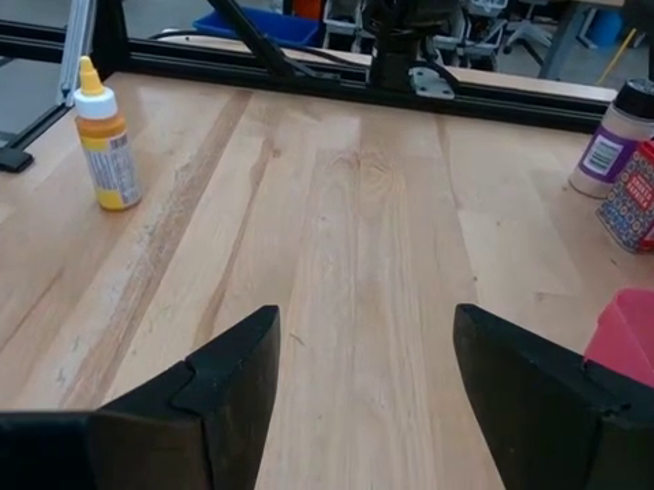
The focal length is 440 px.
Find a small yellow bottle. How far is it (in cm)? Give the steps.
Position in the image: (100, 122)
Endpoints: (82, 56), (123, 208)
Span in pixels = sqrt((123 - 82)^2 + (208 - 56)^2) = 157 px
Real span ≈ 11.6 cm
Distance = focal length * real span / span in pixels = 440 * 11.6 / 157 = 32.5 cm
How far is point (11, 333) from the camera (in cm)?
27.1
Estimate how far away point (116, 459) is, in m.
0.04
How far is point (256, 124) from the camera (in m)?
0.51
